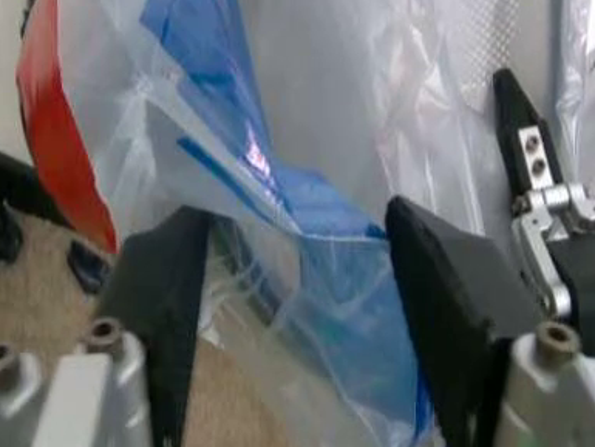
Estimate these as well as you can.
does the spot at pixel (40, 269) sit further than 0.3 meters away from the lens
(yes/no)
yes
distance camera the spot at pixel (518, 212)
The spot at pixel (518, 212) sits about 25.6 centimeters away.
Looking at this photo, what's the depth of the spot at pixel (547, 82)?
Depth: 26.6 centimeters.
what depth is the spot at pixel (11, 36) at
Approximately 44.5 centimeters.
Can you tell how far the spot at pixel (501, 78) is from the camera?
Looks like 26.4 centimeters.
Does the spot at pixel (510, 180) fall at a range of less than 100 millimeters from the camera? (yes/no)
no
